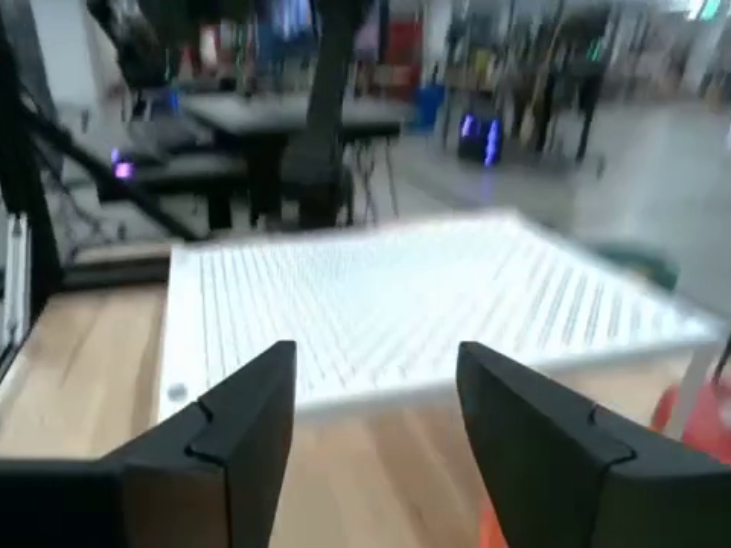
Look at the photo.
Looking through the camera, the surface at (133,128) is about 1.3 m away.
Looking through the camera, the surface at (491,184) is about 4.5 m away.
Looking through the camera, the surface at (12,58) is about 0.5 m away.
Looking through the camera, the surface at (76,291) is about 0.6 m away.
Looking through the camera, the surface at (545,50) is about 5.2 m away.
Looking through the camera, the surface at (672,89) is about 5.1 m away.
